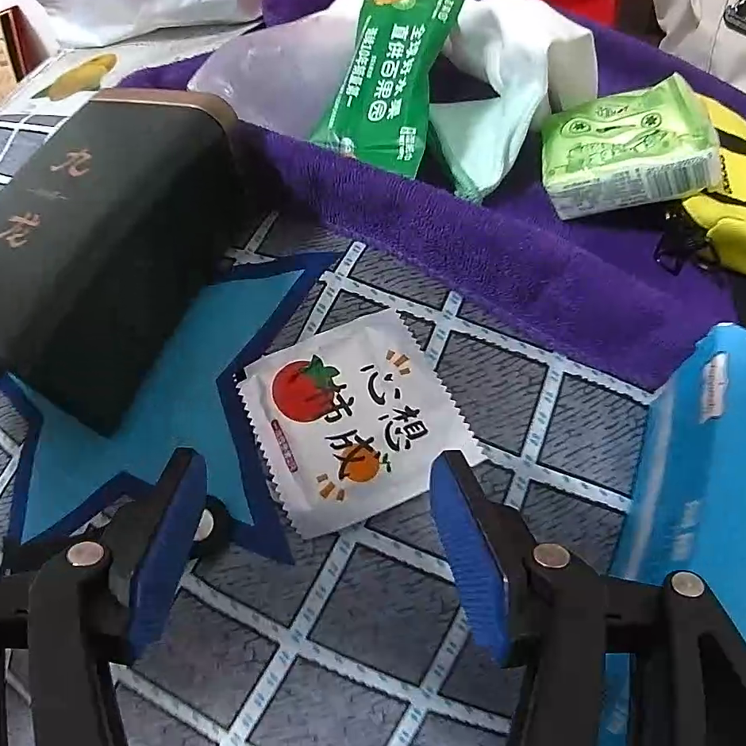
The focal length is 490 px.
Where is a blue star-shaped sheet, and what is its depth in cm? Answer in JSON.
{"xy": [166, 414], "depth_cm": 16.8}
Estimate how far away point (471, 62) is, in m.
0.207
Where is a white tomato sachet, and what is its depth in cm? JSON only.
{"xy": [348, 422], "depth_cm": 15.2}
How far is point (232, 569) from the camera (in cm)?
13.6
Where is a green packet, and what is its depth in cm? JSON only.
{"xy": [388, 73], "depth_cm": 19.4}
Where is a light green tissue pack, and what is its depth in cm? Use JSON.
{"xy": [626, 160], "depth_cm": 14.6}
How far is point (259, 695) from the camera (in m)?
0.114
